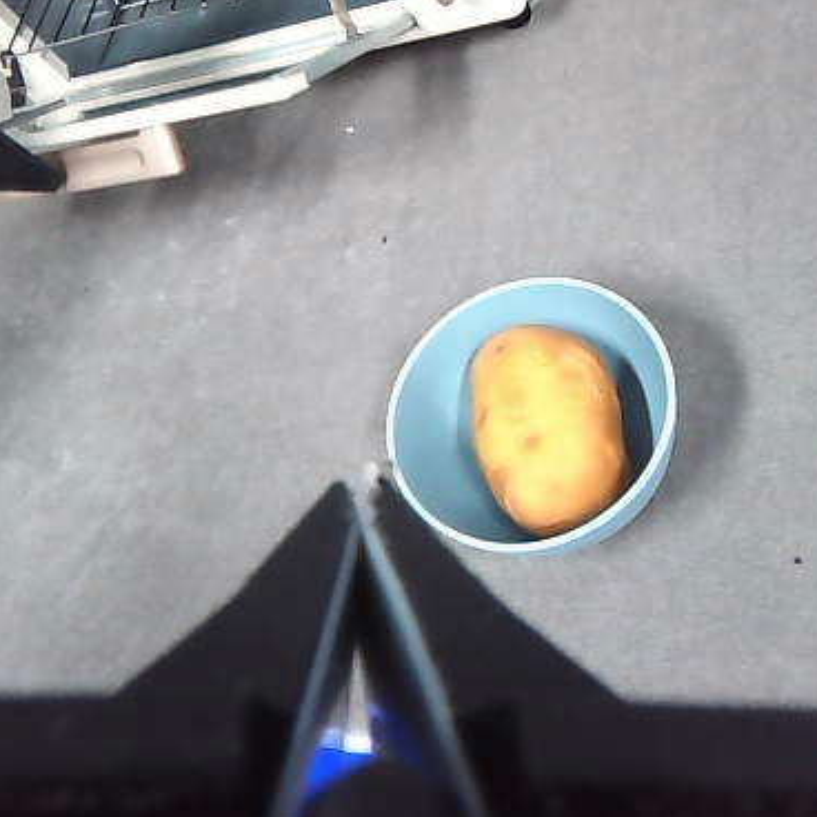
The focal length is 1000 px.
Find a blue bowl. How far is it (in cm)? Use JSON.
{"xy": [442, 485], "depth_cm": 43.0}
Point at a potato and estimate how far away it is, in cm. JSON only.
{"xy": [551, 447], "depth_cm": 38.7}
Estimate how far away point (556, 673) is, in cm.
8.4
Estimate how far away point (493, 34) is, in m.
0.596
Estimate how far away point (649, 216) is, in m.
0.488
